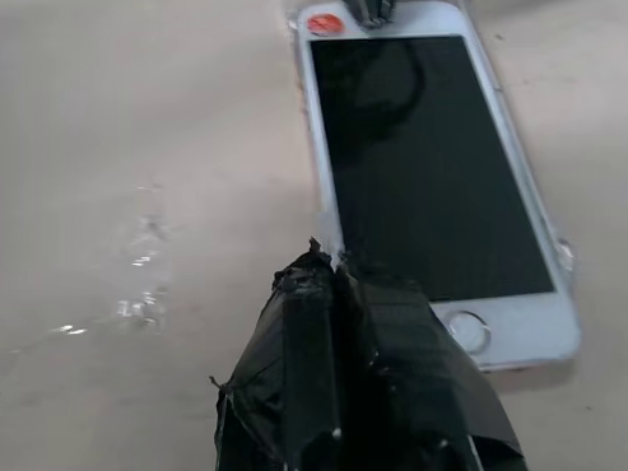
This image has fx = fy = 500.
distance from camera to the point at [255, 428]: 59 millimetres
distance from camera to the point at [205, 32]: 164 millimetres
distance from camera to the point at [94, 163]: 148 millimetres
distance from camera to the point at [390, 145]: 145 millimetres
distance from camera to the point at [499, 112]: 152 millimetres
